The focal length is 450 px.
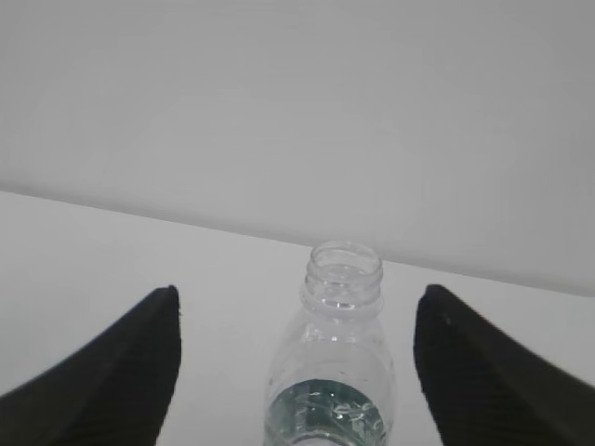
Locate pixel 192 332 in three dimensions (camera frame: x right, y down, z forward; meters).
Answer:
(-0.087, 0.102, 0.373)

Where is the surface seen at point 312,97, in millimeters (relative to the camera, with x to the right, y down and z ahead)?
(13, -110, 455)

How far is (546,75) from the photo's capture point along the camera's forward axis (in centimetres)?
40.1

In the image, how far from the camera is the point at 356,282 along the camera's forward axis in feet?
0.587

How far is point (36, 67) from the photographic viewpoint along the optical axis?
50.9 cm

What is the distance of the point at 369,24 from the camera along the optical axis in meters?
0.414

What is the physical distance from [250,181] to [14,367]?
278 mm

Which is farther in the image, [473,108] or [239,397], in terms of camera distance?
[473,108]

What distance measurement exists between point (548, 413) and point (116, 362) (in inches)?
2.78

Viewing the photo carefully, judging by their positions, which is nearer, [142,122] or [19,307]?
[19,307]

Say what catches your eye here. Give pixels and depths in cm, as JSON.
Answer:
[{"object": "bottle", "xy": [337, 363], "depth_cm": 18.4}]

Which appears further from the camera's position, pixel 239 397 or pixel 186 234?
pixel 186 234

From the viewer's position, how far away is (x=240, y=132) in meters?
0.491

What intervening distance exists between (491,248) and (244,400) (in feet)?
1.006

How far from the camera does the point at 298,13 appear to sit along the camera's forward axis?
42.2 cm

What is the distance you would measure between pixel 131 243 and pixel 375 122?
28.6 cm

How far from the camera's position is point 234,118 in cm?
48.5

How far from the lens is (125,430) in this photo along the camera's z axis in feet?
0.274
